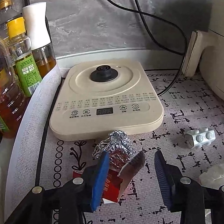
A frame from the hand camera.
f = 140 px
The spot at pixel <84, 25> appears at a camera distance of 11 inches.
Looking at the spot at pixel <90, 198> and the flat cream cooker near <106, 103>, the camera sits closer to the spot at pixel <90, 198>.
Along the camera's viewing axis, the spot at pixel <75, 100> is 9 inches out.
Measured from the camera, the closer of the spot at pixel <20, 194> and the spot at pixel <31, 76> is the spot at pixel <20, 194>.
A straight line from the flat cream cooker near <106, 103> to the spot at pixel <84, 25> would be 9 inches long.
The distance from the camera to the spot at pixel <67, 137> is 7 inches.
